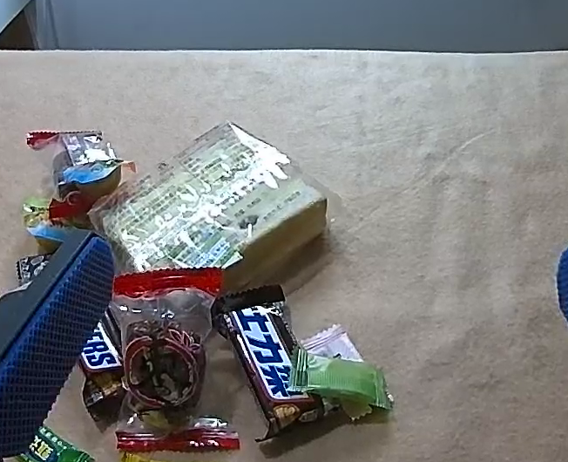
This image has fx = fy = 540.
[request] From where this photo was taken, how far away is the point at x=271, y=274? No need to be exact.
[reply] Maybe 293 millimetres.
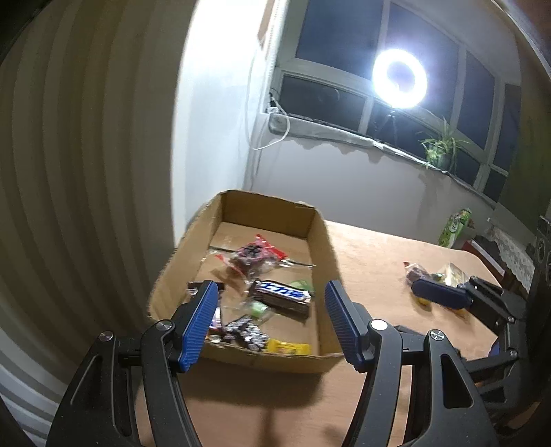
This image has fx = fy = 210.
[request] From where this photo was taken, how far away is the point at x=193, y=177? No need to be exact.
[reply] Maybe 234 millimetres.
